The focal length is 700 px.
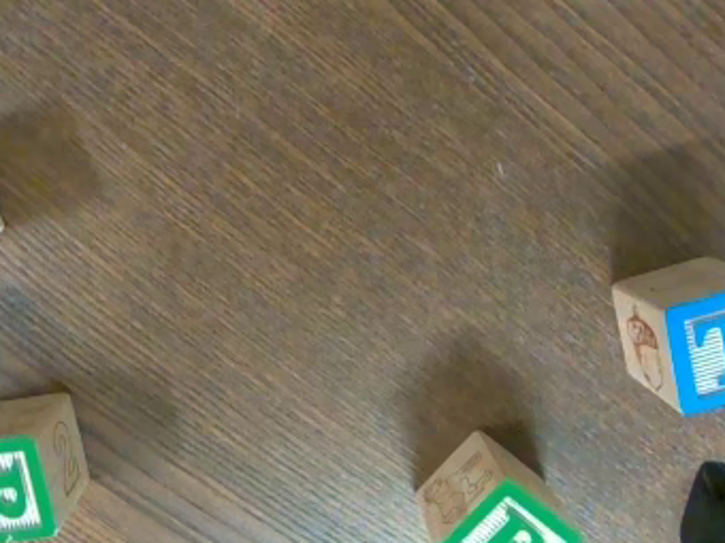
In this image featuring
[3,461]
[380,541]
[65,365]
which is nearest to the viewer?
[3,461]

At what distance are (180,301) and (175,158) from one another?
42 millimetres

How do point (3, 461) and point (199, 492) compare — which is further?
point (199, 492)

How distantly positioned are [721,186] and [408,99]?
94 millimetres

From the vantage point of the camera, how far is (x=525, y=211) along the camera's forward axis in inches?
8.04

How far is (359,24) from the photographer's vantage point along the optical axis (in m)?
0.19

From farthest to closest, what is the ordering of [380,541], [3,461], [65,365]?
1. [380,541]
2. [65,365]
3. [3,461]

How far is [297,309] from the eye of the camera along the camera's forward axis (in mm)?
204

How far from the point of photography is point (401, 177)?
19.9 centimetres

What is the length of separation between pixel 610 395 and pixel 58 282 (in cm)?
16.9

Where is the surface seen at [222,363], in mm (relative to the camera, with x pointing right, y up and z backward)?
(-42, -28, -205)

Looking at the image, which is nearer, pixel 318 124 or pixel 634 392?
pixel 318 124

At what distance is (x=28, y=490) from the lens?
0.17 meters

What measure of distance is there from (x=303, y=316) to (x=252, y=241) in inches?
1.05

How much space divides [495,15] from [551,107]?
0.03 metres

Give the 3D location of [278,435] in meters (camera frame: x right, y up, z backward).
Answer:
(-0.026, -0.050, -0.211)

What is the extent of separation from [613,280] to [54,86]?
0.17 metres

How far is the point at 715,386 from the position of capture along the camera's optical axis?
185 mm

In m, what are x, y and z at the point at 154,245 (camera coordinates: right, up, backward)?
(-0.060, 0.007, -0.196)

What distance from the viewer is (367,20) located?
190 millimetres

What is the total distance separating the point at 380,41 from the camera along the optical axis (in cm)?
19.1

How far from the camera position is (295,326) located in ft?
0.67

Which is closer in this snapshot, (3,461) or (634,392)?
(3,461)
